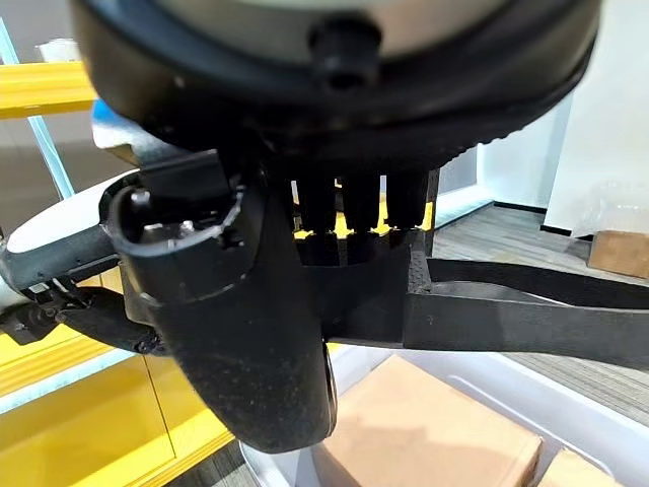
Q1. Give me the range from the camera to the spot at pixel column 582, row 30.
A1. roughly 4.7 cm

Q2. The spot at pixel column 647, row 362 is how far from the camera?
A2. roughly 10.6 cm

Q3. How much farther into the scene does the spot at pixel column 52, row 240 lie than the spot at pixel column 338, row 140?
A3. roughly 11.0 cm

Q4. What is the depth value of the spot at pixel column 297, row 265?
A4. roughly 7.1 cm

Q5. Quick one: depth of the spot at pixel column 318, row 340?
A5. roughly 7.7 cm

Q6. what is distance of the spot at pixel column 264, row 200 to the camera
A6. roughly 6.3 cm

